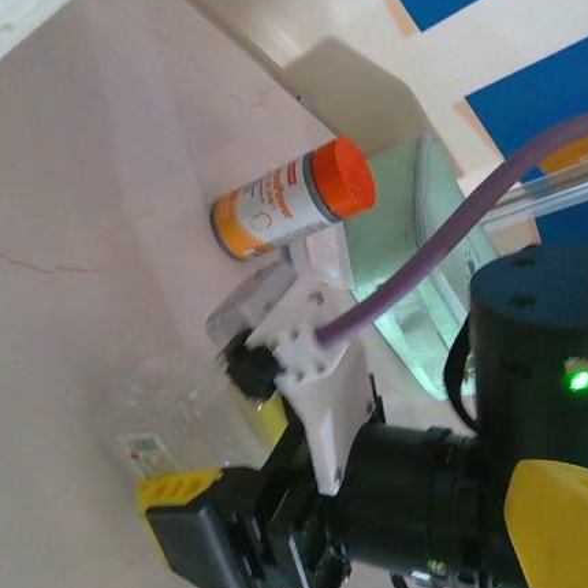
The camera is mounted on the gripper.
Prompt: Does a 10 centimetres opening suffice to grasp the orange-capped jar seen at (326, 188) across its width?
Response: Yes

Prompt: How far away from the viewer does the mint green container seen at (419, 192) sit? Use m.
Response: Approximately 0.530 metres

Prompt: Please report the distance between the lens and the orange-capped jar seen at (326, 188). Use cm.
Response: Approximately 33.9 centimetres

